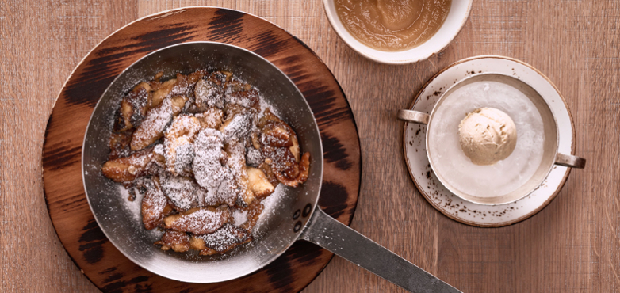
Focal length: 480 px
Q1. Tell me how far it is between the ceramic cup with handle at pixel (546, 148) and the white saucer at pixel (452, 199).
A: 0.103 m B: 0.050 m C: 0.024 m D: 0.012 m
A1. A

Q2. I need the actual distance from the ice cream scoop at pixel (487, 135) to the spot at (391, 36), not the on-screen one.
A: 0.064 m B: 0.015 m C: 0.031 m D: 0.132 m
A2. D

Q3. How far does the pan rim at pixel (315, 160) lie from the point of view of this shot?
A: 0.783 m B: 1.415 m C: 0.433 m
A3. C

Q4. Looking at this photo, what's the depth of the spot at (606, 51)?
A: 0.334 m B: 0.518 m
A4. B

Q5. How far does the pan rim at pixel (315, 160) sit from the spot at (606, 51)?
A: 2.755 m B: 1.382 m C: 0.693 m D: 0.348 m
A5. D

Q6. Let me check the distance from the spot at (510, 17) to the spot at (240, 146).
A: 0.317 m B: 0.226 m
A6. A

